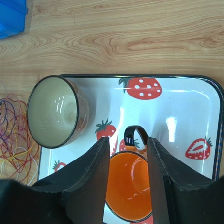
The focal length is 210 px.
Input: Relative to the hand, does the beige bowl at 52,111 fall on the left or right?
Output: left
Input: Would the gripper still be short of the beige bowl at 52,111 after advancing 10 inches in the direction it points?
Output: no
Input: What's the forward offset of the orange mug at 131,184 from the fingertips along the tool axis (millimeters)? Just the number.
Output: 52
